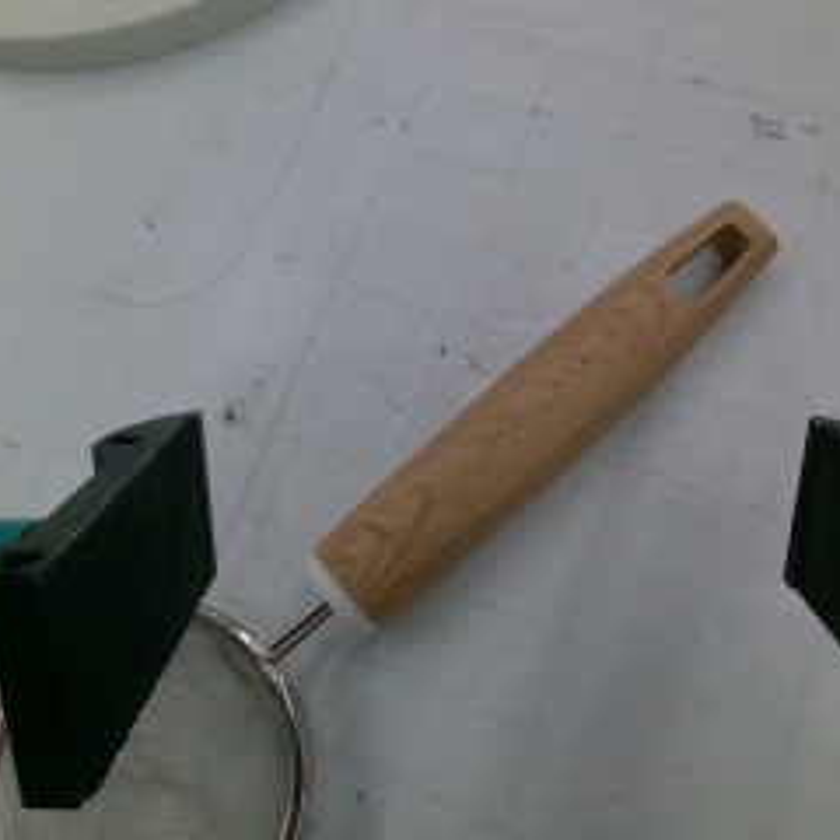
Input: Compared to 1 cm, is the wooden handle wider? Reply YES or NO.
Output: YES
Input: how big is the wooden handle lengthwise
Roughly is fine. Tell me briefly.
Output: The object referred to as the wooden handle is roughly 12 cm long.
